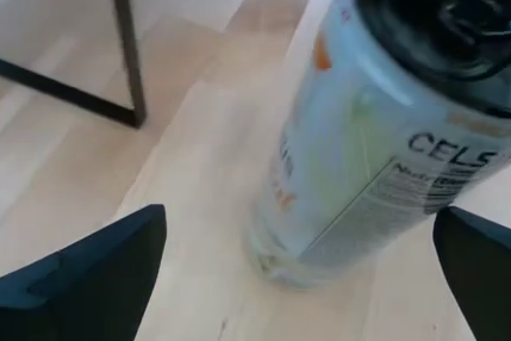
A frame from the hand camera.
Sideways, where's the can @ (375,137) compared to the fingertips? 20 mm to the right
